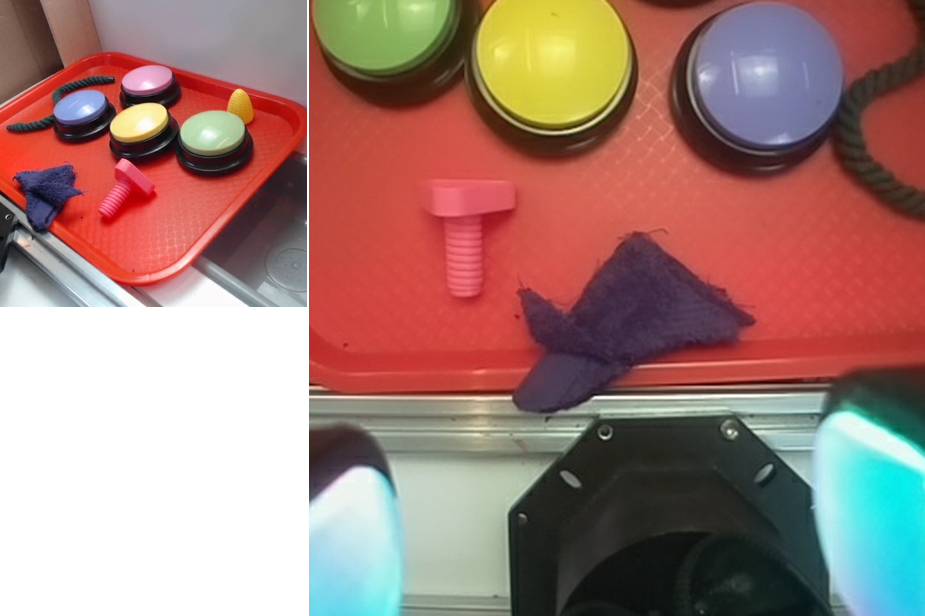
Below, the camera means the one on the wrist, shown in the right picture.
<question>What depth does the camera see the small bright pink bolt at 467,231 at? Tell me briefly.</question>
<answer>The camera is 27.8 cm from the small bright pink bolt at 467,231.</answer>
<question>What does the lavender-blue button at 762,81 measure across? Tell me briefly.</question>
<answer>Roughly 7.6 cm.</answer>
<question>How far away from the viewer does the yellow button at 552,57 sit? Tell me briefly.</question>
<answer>Roughly 26.4 cm from the viewpoint.</answer>
